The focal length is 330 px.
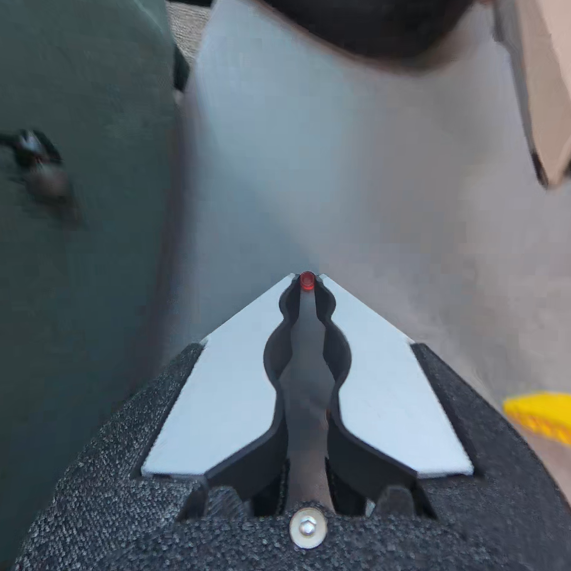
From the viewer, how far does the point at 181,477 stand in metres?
0.062

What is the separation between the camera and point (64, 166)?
0.389ft

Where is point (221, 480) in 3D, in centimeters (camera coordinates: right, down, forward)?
(-1.2, 3.7, 6.2)

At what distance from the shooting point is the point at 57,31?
0.390ft

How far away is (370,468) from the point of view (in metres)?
0.064

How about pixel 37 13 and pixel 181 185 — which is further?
pixel 181 185

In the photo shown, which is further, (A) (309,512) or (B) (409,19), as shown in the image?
(B) (409,19)

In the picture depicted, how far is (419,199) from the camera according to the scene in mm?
160

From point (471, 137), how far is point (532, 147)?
0.165ft

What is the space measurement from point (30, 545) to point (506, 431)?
0.088 metres

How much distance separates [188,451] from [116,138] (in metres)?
0.116

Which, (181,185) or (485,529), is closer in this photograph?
(485,529)

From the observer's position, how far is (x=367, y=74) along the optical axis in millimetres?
172

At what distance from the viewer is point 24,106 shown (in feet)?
0.363

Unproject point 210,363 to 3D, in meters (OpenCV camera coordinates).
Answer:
(-0.019, 0.021, 0.089)

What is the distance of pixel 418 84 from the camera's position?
17.0 cm

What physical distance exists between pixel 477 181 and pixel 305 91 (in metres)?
0.095

